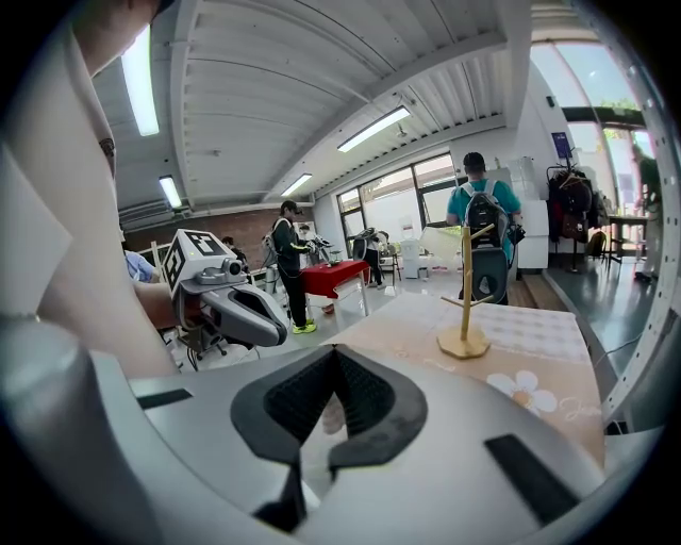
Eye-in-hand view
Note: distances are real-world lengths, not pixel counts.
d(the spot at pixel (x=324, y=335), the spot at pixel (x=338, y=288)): 0.71 m.
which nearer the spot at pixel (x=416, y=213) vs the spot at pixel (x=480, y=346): The spot at pixel (x=480, y=346).
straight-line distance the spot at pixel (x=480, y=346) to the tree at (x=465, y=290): 0.18 m.
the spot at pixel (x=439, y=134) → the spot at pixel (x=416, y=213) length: 1.82 m.
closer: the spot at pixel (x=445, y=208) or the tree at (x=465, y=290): The tree at (x=465, y=290).
